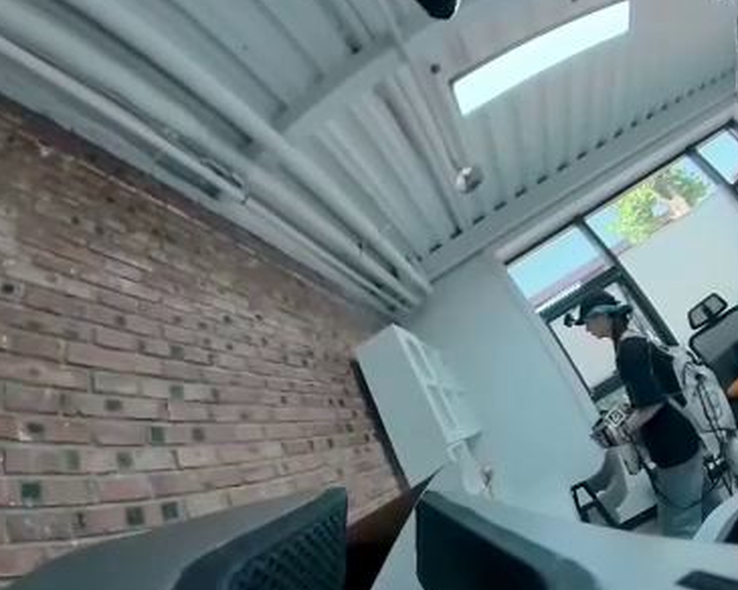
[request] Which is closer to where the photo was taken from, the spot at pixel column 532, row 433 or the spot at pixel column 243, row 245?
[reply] spot at pixel column 243, row 245
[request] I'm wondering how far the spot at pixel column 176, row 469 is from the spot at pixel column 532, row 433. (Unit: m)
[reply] 2.32
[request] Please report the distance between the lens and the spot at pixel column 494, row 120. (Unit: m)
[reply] 1.91
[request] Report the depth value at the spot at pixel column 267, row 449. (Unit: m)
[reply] 0.80
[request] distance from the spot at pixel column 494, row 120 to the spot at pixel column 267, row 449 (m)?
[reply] 2.32
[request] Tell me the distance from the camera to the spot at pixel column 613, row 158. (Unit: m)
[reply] 2.30
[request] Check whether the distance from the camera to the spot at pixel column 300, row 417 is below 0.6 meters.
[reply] No
